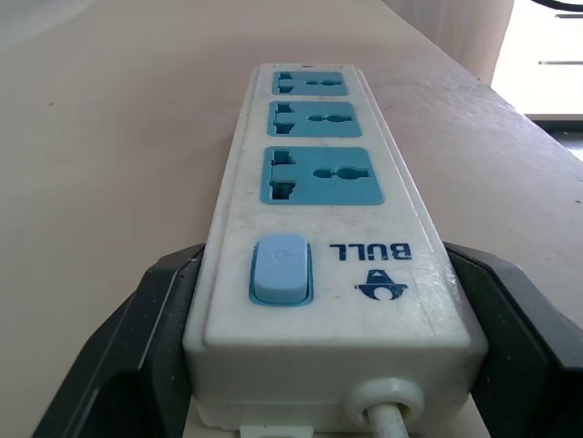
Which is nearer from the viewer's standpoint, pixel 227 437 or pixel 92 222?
pixel 227 437

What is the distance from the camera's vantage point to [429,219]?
10.2 centimetres

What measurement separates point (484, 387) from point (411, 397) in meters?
0.014

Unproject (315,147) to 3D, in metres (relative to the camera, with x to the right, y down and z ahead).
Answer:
(0.008, -0.024, 0.132)

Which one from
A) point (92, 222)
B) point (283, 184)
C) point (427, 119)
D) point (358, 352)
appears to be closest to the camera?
point (358, 352)

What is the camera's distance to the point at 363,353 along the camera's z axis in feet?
0.235

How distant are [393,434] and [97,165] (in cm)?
16.6

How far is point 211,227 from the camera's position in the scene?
99 mm

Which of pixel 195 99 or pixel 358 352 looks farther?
pixel 195 99

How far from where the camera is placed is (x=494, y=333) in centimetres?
7.2

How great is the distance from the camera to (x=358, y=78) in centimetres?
19.5

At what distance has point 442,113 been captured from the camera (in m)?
0.237

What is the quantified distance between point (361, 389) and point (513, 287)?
34 mm

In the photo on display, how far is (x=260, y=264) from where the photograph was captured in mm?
82

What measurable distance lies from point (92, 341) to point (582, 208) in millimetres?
184

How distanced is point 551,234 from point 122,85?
0.854 feet

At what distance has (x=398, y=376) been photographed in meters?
0.074

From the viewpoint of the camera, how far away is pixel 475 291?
0.080 m

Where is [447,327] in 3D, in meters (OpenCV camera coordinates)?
(0.029, 0.020, 0.073)

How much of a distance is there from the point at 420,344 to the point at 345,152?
0.244 ft

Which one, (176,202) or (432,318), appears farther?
(176,202)

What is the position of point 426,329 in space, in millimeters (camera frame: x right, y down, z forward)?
(25, 20, 72)

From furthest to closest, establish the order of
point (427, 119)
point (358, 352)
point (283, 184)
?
point (427, 119) → point (283, 184) → point (358, 352)
